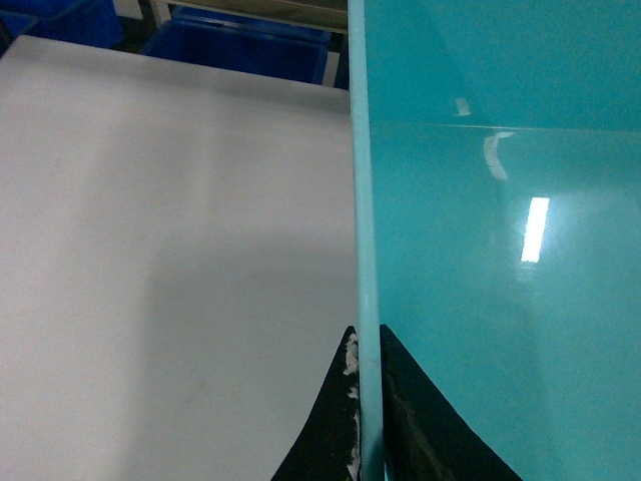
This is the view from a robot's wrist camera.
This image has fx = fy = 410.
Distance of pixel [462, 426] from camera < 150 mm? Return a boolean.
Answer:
true
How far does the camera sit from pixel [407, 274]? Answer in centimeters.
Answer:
About 17.9 cm from the camera.
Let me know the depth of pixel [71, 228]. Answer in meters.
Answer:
0.313 m from the camera.
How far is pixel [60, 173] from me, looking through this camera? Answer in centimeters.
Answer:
Depth: 33.7 cm.
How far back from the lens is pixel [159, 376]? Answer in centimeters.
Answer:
That's 26.4 cm.
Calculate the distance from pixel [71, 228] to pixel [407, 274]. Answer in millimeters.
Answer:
approx 271 mm
